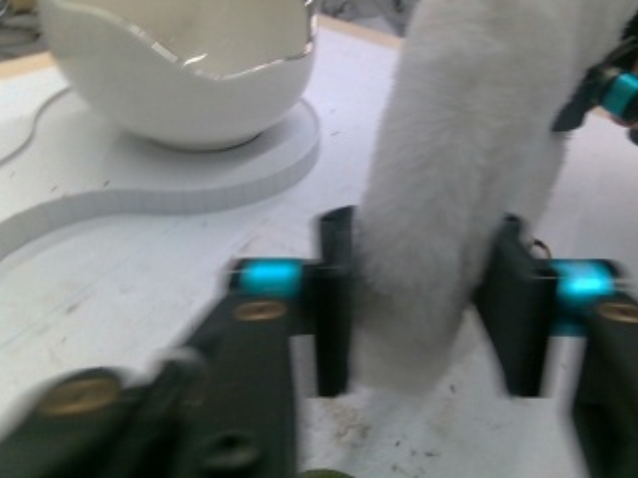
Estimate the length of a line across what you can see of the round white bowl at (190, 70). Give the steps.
Physical span ≈ 11.9 cm
Opposite edges: (64, 74), (308, 74)
Span in pixels = 308 − 64 = 244 px
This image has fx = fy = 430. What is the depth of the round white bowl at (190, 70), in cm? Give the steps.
Depth = focal length × physical span ÷ span in pixels = 430 × 11.9 ÷ 244 = 21.0 cm
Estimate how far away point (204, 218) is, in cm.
22.7
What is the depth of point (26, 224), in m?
0.20
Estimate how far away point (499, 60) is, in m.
0.09
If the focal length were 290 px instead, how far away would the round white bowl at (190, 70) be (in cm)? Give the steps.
Depth = focal length × physical span ÷ span in pixels = 290 × 11.9 ÷ 244 = 14.1 cm
